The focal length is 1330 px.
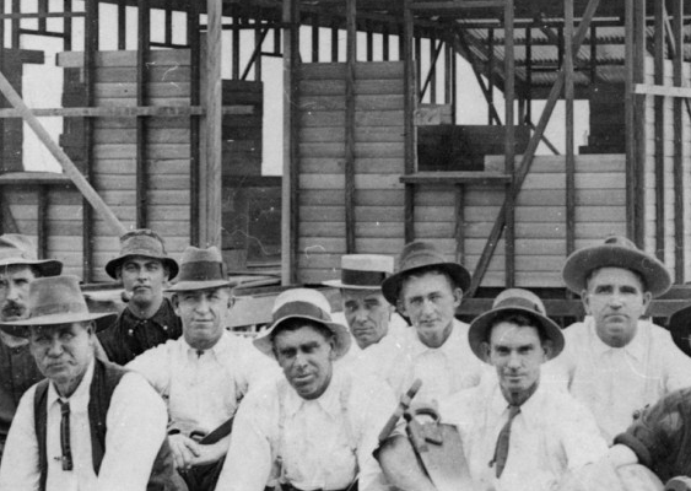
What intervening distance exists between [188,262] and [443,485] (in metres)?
2.32

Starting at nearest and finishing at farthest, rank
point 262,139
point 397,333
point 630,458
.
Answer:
point 630,458 → point 397,333 → point 262,139

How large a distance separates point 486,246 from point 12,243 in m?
4.72

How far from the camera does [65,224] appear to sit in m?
12.5

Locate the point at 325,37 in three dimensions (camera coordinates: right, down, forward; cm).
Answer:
(-38, -405, 2591)

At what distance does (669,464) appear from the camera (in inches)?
211

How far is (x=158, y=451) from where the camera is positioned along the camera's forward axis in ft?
19.9

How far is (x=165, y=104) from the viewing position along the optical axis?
1205 cm

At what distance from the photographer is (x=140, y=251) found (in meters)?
7.61

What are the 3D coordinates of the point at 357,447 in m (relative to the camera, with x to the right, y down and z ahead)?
(0.06, 0.92, 6.08)

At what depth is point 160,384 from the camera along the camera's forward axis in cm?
709

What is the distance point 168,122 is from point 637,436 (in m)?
7.56

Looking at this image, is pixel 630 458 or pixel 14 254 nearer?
pixel 630 458

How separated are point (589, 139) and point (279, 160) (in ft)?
14.1

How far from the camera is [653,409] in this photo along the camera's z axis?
5399 millimetres

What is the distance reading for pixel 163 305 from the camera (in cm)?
783

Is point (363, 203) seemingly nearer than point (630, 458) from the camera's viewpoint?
No

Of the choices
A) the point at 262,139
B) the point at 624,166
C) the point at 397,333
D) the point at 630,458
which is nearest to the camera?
the point at 630,458

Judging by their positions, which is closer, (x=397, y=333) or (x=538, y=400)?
(x=538, y=400)

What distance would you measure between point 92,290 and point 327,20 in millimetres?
7185

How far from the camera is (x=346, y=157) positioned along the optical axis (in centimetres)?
1178

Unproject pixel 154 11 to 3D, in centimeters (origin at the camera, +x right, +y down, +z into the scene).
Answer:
(-233, -286, 1640)

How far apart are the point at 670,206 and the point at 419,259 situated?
5490 mm
